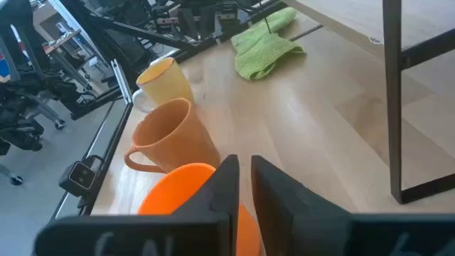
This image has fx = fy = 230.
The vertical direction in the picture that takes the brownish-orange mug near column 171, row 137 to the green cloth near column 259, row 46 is up.
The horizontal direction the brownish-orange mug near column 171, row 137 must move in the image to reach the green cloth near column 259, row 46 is right.
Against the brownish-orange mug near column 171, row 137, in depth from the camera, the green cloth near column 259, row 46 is farther.
